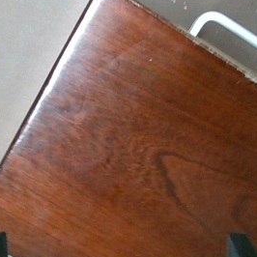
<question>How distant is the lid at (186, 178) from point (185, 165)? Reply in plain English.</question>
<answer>0.5 inches or so.</answer>
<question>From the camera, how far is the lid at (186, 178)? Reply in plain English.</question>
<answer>That's 13.3 inches.</answer>
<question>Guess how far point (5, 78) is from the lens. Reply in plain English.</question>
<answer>Approximately 20.3 inches.</answer>
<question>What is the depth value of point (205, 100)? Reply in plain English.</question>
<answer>Roughly 12.5 inches from the viewpoint.</answer>
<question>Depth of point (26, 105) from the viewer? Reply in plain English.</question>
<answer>Somewhere near 20.8 inches.</answer>
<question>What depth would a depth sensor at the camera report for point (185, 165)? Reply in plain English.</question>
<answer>The camera is 13.1 inches from point (185, 165).</answer>
